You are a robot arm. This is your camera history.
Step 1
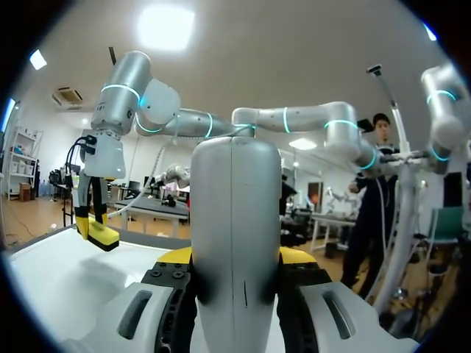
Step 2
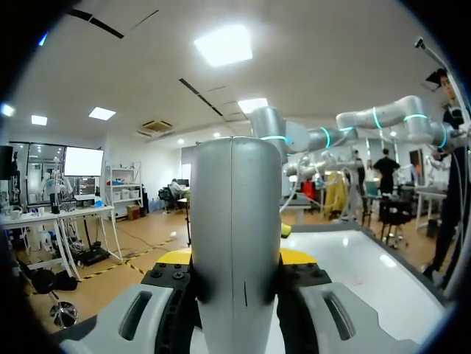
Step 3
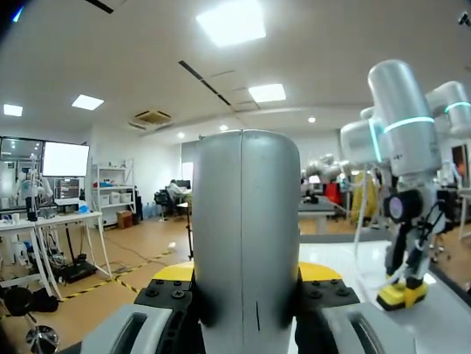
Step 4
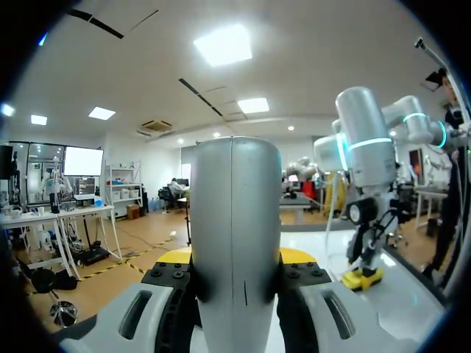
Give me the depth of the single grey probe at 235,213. 2.9 in
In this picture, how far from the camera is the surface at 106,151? 129.9 in
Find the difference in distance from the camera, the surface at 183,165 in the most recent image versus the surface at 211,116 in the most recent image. 87.0 in
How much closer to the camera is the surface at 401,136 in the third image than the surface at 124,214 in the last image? 132.3 in
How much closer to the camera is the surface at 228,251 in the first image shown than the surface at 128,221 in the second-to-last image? 151.7 in
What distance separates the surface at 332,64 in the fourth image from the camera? 58.5 in
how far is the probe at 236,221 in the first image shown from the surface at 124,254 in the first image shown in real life 15.4 in
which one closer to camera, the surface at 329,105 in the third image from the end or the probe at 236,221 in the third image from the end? the probe at 236,221 in the third image from the end
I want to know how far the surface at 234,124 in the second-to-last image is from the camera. 181.0 in
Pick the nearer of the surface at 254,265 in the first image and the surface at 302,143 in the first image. the surface at 254,265 in the first image
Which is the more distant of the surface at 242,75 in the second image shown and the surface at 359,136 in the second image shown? the surface at 359,136 in the second image shown
